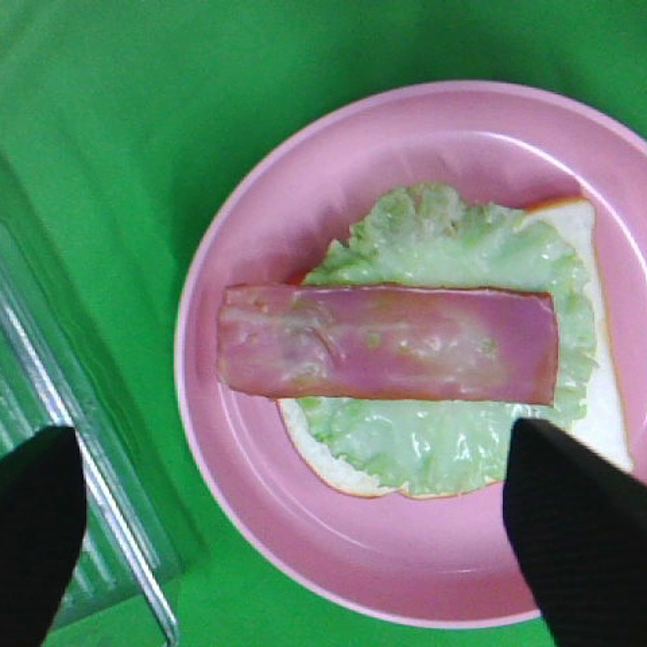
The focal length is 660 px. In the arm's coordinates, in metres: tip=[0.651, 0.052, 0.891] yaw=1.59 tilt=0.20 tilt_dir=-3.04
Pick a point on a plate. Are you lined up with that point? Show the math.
Plate: pixel (395, 558)
Going straight down, the gripper lands at: (291, 320)
Offset right in the image ≈ 0.046 m
Offset up in the image ≈ -0.104 m
Image right, in the arm's axes = (cos(yaw), sin(yaw)) = (cos(1.59), sin(1.59)) = (-0.019, 1.000)
Image up, in the arm's axes = (-sin(yaw), cos(yaw)) = (-1.000, -0.019)
Move = offset right × image right + offset up × image up = 0.046 × (-0.019, 1.000) + (-0.104) × (-1.000, -0.019) = (0.103, 0.048) m
Target = tip + move = (0.651, 0.052) + (0.103, 0.048) = (0.754, 0.100) m
Distance to move = √(0.103² + 0.048²) = 0.114 m
Lined up (within 0.02 m)? 0.114 ≥ 0.02, so no
